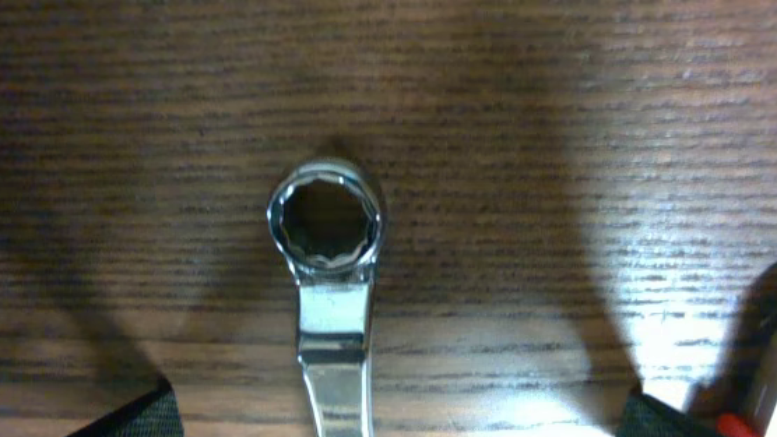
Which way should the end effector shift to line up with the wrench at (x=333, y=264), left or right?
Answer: left
